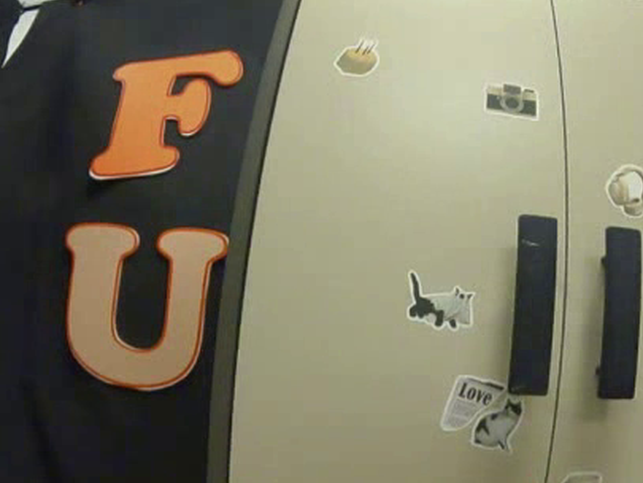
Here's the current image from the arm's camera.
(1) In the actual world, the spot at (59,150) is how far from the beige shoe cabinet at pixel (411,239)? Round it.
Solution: 34 inches
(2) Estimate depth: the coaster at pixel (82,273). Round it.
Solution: Not in the image
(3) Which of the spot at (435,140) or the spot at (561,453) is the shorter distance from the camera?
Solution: The spot at (561,453)
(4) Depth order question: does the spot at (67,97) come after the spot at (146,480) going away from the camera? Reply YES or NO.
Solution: YES
